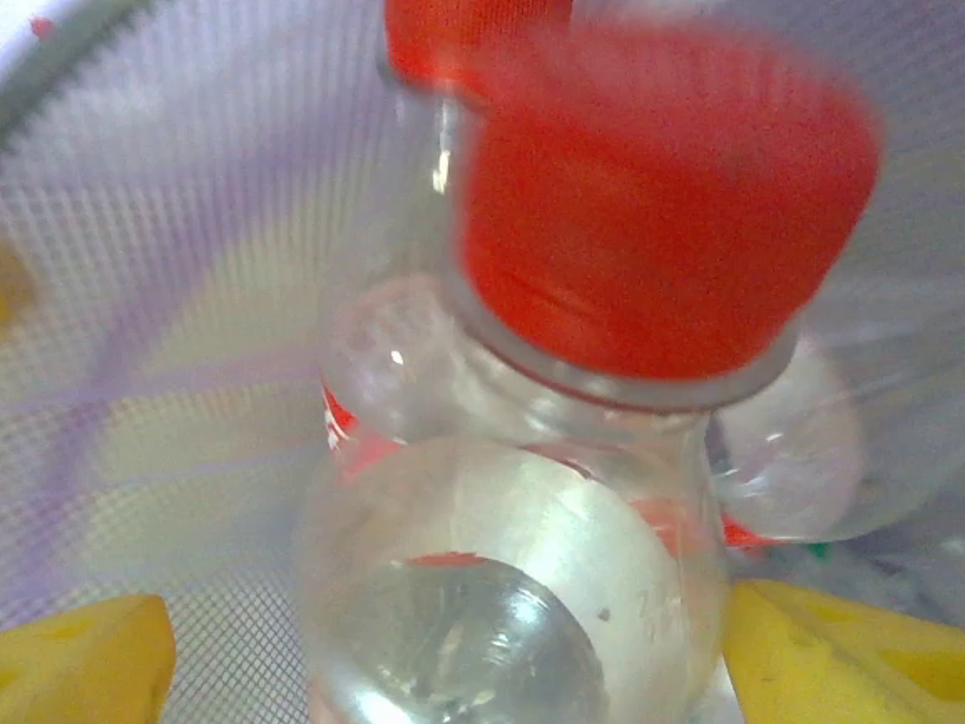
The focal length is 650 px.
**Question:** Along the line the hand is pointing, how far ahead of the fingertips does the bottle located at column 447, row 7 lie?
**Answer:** 1.4 inches.

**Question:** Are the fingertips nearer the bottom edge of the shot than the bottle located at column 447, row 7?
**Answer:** Yes.

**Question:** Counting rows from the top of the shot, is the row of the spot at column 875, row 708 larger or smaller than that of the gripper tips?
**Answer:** Larger.

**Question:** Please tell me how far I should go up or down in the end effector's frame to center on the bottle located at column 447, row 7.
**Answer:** Up: 3.1 inches.

